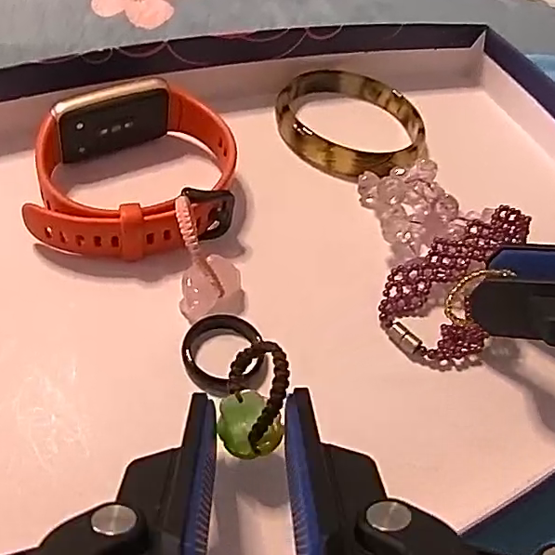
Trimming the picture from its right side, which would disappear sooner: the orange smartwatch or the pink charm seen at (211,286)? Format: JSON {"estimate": "the pink charm"}
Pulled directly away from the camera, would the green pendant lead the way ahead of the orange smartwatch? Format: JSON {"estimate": "no"}
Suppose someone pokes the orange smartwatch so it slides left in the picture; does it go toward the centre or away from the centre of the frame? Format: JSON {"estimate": "away from the centre"}
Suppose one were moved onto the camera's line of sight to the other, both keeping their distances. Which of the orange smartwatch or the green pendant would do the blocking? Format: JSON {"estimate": "the green pendant"}
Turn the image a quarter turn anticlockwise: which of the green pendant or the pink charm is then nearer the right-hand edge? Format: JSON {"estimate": "the green pendant"}
